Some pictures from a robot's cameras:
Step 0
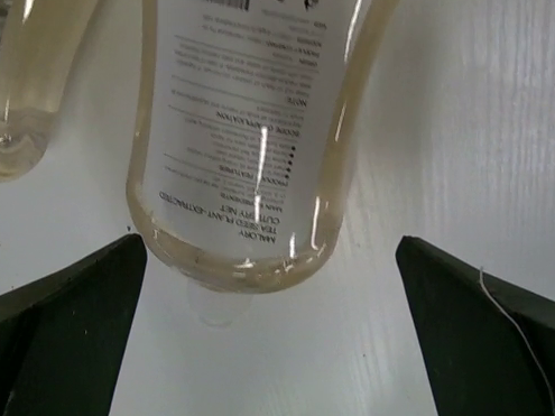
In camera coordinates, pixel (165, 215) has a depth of 166mm.
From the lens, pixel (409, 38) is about 163mm away.
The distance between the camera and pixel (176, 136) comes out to 150mm.
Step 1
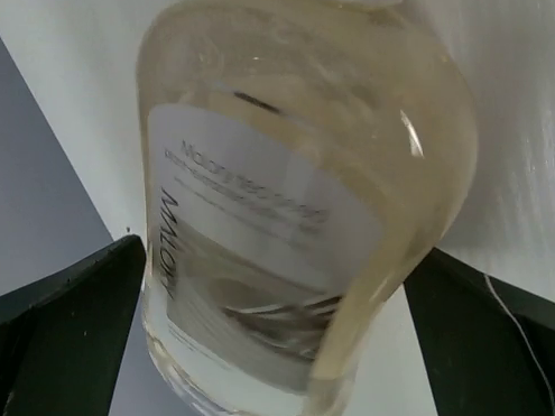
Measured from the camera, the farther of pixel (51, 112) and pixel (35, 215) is pixel (35, 215).
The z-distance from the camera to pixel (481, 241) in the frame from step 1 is 142mm.
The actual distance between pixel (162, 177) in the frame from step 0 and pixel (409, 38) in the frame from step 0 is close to 107mm.
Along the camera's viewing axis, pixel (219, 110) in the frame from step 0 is 140mm out.
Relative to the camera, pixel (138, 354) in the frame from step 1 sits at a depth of 274mm.
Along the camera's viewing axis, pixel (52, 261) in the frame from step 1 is 233mm out.
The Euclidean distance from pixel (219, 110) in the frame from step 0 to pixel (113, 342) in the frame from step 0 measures 76mm.
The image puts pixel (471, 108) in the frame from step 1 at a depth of 119mm.
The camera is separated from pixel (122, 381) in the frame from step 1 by 266mm.
